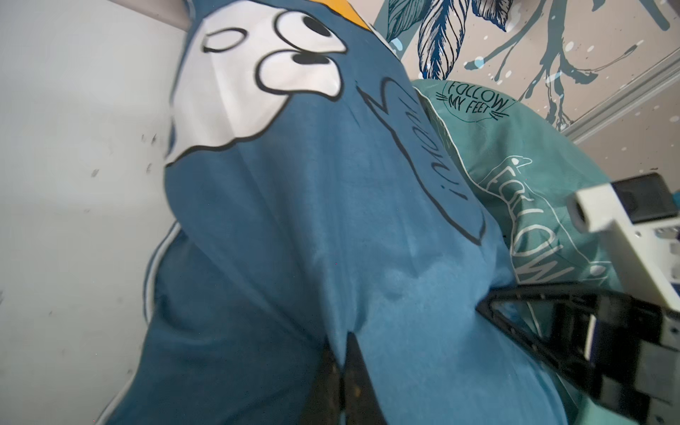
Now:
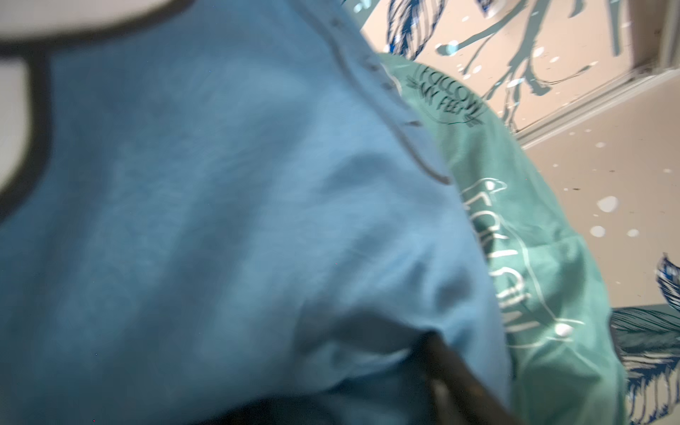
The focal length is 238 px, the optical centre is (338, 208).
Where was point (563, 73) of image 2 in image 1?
[606, 58]
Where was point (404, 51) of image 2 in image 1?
[436, 74]
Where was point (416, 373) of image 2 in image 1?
moved
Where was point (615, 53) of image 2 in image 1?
[664, 27]
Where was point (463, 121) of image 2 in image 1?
[490, 117]
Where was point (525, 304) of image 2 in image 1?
[559, 254]
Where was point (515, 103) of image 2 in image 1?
[560, 96]
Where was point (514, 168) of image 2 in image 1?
[543, 147]
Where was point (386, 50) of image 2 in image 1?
[420, 76]
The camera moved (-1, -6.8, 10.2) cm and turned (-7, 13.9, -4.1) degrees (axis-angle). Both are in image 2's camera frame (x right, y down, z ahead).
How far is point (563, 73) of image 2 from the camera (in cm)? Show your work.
Match in image 1: (606, 58)
Lens distortion: small, but non-square pixels can throw off triangulation
Depth ≈ 51.2 cm
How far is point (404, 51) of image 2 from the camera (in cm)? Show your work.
Match in image 1: (436, 74)
Lens distortion: small, but non-square pixels can throw off triangulation
Depth ≈ 42.0 cm
